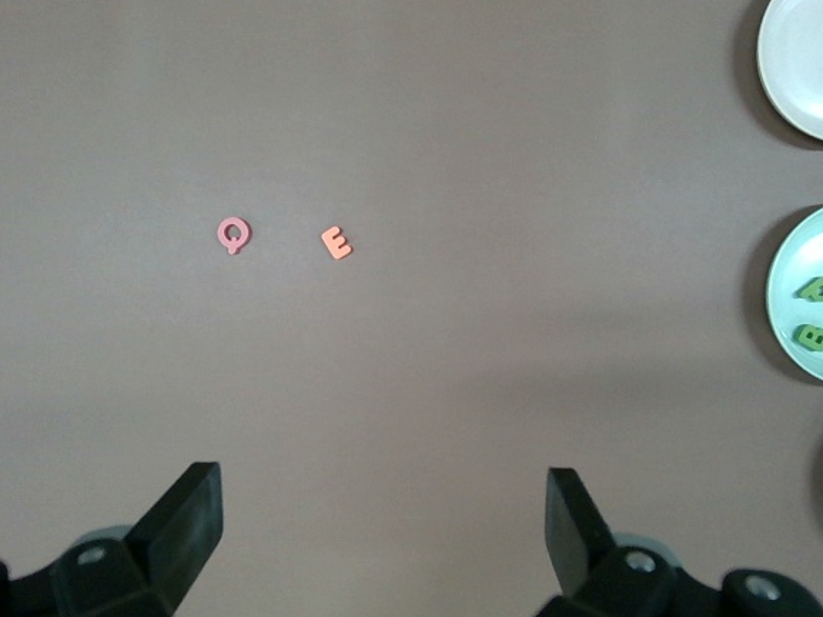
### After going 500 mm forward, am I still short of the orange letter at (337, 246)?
No

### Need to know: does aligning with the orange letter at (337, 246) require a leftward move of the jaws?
Yes

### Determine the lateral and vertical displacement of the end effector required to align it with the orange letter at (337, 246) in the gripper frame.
Left 78 mm, up 66 mm

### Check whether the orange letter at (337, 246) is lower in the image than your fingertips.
No

